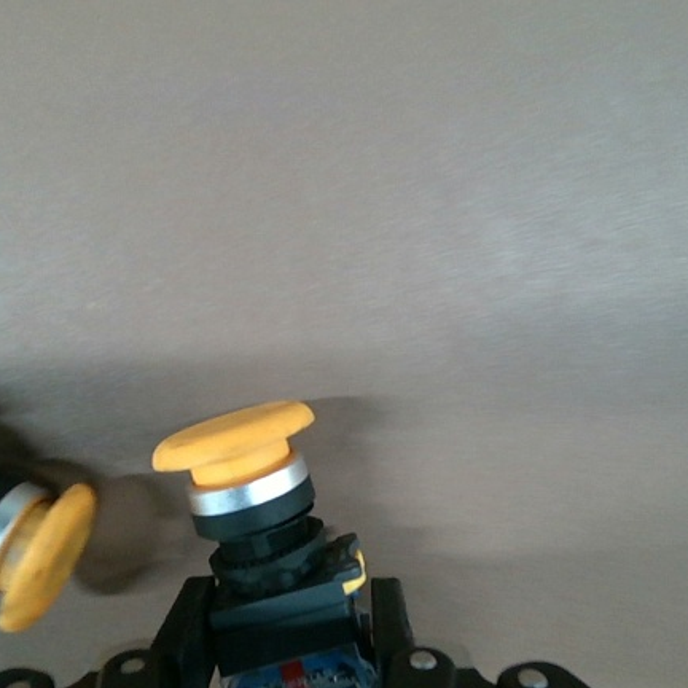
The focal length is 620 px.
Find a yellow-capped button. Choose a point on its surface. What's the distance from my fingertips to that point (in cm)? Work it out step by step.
Where the fingertips would meet: pixel (292, 609), depth ≈ 16.4 cm
Yellow-capped button: pixel (239, 446), depth ≈ 13.4 cm
Ahead = object depth − fingertip depth = 13.4 − 16.4 = -3.0 cm
Right of the fingertips ≈ -0.9 cm
Down from the fingertips ≈ -4.6 cm
Distance = √(ahead² + right² + down²) = √((-3.0)² + (-0.9)² + (-4.6)²) = 5.6 cm
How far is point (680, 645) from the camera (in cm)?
17.5
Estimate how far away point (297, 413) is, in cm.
14.3
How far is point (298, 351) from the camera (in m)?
0.169
